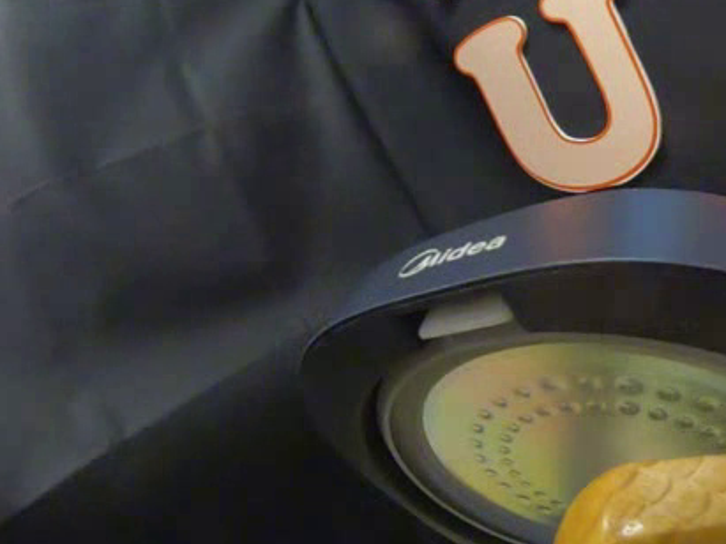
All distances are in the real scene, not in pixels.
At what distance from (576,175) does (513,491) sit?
1.866 feet

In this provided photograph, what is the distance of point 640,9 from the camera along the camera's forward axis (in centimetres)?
51.0

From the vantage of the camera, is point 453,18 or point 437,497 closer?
point 437,497

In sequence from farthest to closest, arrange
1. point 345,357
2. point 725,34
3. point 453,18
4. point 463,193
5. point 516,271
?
1. point 463,193
2. point 453,18
3. point 725,34
4. point 345,357
5. point 516,271

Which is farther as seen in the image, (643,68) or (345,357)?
(643,68)

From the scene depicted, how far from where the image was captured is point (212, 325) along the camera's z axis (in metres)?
1.026

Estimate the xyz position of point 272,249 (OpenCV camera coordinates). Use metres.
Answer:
(-0.168, -0.046, 1.035)

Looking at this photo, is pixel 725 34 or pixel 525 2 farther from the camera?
pixel 525 2

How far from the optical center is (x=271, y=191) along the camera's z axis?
100.3 cm

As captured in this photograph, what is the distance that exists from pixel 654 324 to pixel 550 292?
0.96 inches

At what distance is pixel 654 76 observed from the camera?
0.535 m

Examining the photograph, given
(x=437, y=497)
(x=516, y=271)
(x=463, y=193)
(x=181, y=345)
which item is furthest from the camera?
(x=181, y=345)

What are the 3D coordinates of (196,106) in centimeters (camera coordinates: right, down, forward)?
(-34.6, -34.9, 102.8)

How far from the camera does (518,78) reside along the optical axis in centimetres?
69.6

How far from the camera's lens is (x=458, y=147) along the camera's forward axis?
33.09 inches

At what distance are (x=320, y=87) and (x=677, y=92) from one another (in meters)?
0.581

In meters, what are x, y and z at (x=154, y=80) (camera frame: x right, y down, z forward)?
(-0.451, -0.415, 1.019)

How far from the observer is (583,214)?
0.127m

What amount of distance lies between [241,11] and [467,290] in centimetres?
103.3

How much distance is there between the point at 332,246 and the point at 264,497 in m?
0.541

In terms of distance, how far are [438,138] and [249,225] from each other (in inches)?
15.29

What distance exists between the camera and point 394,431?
0.201 meters

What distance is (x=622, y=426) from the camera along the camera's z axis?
168 millimetres
